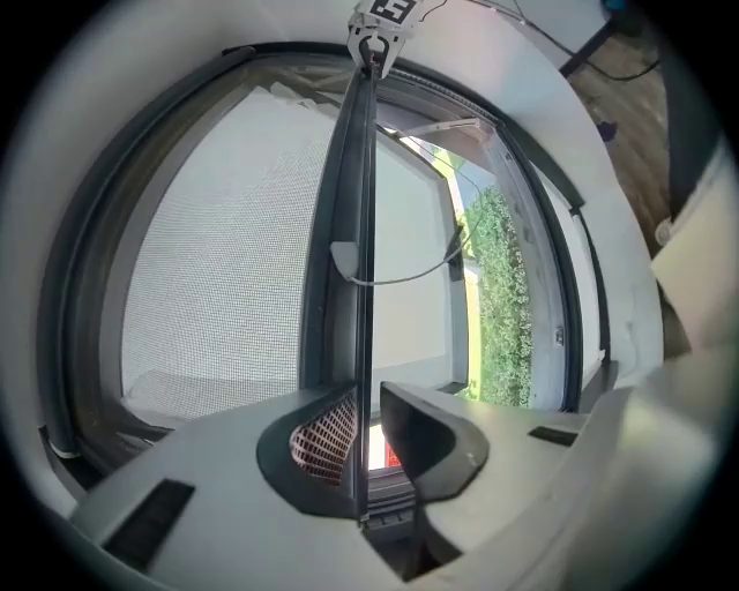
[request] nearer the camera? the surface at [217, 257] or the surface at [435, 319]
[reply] surface at [217, 257]
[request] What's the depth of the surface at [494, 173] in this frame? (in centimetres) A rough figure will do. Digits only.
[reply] 43
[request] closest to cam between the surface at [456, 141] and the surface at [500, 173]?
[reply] surface at [500, 173]
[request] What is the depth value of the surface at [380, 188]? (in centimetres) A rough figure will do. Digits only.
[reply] 44
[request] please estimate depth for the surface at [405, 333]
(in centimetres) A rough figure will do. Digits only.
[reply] 41
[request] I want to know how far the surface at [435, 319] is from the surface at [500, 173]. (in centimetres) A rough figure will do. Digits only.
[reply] 51
